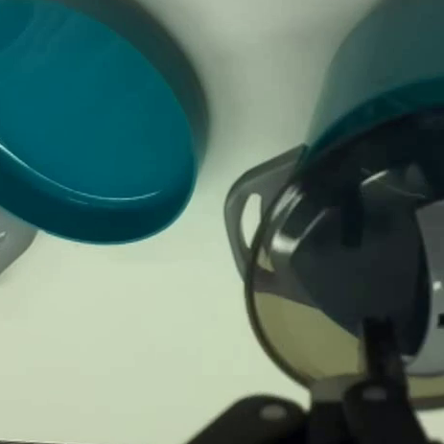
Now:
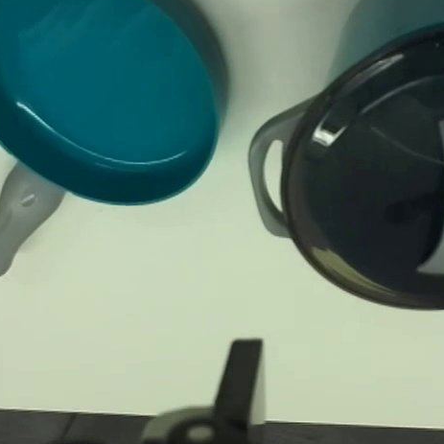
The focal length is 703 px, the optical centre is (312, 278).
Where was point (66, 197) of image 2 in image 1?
[38, 234]
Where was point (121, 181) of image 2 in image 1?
[95, 220]
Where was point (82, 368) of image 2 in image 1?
[61, 403]
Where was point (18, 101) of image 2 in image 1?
out of view
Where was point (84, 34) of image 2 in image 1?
[54, 67]
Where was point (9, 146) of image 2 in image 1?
out of view
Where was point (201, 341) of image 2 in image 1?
[184, 378]
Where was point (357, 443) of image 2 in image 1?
out of view
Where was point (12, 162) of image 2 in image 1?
out of view
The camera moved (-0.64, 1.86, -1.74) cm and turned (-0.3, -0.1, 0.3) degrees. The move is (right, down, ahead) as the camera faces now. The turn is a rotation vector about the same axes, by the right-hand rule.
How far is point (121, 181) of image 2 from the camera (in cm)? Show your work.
Match in image 1: (95, 220)
Lens distortion: small
Without the rotation = (95, 220) rotated by (0.3, 0.1, -0.3) degrees = (96, 217)
Parallax in y = 217 - 181 = 36 px
Pixels from centre = 217 - 278 = -61 px
Depth = (focal length * move down - pixels from centre * move ahead) / parallax = (703 * 1.86 - (-61) * (-1.74)) / 36 = (1307.58 - 106.14) / 36 = 1201.44 / 36 = 33.4 cm
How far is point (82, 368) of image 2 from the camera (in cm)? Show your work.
Match in image 1: (61, 403)
Lens distortion: small
Without the rotation = (61, 403) rotated by (0.3, 0.1, -0.3) degrees = (63, 400)
Parallax in y = 400 - 368 = 32 px
Pixels from centre = 400 - 278 = 122 px
Depth = (focal length * move down - pixels from centre * move ahead) / parallax = (703 * 1.86 - 122 * (-1.74)) / 32 = (1307.58 - (-212.28)) / 32 = 1519.86 / 32 = 47.5 cm
